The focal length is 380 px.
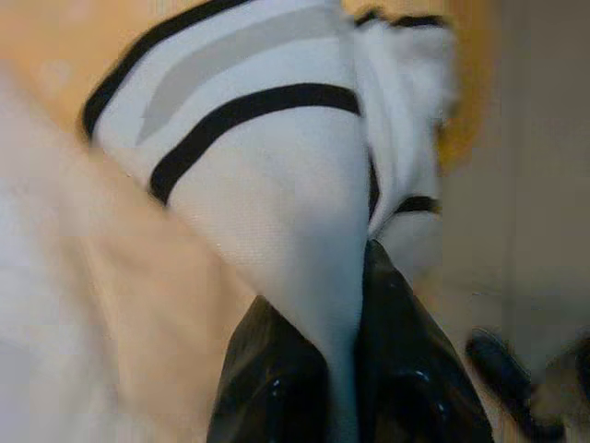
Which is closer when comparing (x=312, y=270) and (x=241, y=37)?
(x=312, y=270)

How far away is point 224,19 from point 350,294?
74 mm

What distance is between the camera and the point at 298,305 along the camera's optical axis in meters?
0.063

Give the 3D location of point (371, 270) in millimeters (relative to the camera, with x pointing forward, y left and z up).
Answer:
(69, -13, -9)

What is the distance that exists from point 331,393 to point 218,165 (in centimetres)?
4.6

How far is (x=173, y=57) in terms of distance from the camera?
93 millimetres

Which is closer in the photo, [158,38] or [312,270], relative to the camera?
[312,270]

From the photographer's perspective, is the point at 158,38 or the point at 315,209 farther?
the point at 158,38

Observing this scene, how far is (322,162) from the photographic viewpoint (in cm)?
6.9

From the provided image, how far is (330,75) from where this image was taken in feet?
0.276

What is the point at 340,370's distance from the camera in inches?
2.43

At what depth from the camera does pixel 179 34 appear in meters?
0.096

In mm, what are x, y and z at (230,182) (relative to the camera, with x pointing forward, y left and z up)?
(71, 13, 7)

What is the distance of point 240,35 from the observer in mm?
89

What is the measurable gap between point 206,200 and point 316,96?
32mm

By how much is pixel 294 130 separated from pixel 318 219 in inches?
0.74

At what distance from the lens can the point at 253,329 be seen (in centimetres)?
6.3
